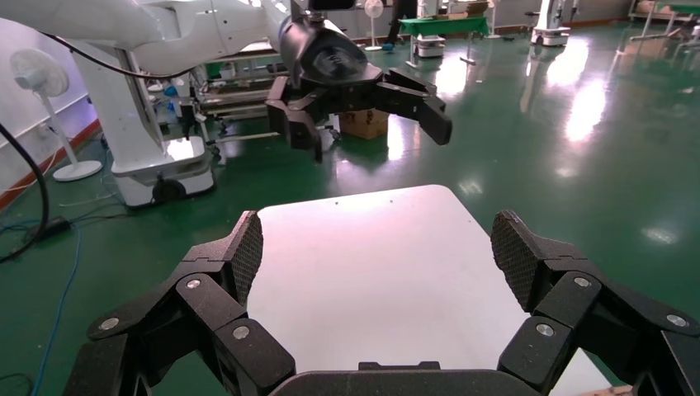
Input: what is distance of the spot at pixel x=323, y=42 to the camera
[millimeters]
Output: 316 mm
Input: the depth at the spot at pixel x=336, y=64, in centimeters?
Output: 31.2 cm
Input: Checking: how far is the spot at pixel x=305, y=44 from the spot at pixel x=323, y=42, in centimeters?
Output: 1.7 cm
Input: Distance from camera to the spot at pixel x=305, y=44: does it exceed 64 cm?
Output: No
